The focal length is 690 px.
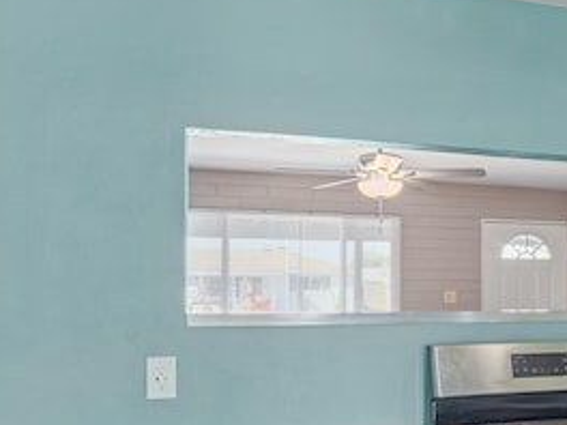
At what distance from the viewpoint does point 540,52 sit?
87.1 inches

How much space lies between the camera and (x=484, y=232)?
513 cm

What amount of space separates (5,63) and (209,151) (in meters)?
2.02

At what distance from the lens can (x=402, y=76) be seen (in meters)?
2.13

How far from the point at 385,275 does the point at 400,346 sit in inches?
117

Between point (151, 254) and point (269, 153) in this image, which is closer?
point (151, 254)

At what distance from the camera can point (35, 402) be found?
6.19 ft

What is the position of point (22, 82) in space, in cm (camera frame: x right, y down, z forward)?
(-65, -32, 197)

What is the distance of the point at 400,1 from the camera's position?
2155 mm

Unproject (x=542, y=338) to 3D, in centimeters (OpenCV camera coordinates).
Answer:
(86, 41, 215)

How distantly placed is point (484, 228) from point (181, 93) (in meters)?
3.63

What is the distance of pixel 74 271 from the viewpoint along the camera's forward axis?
1.94 metres

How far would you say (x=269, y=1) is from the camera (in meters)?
2.09

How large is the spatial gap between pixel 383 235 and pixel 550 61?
294 centimetres

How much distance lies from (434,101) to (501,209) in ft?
10.9

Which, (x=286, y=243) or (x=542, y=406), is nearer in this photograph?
(x=542, y=406)

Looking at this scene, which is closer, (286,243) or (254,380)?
(254,380)

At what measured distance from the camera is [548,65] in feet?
7.27

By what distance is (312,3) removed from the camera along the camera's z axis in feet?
6.93

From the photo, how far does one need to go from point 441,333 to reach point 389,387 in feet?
0.78

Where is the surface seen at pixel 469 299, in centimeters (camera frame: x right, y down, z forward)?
(139, 64, 493)
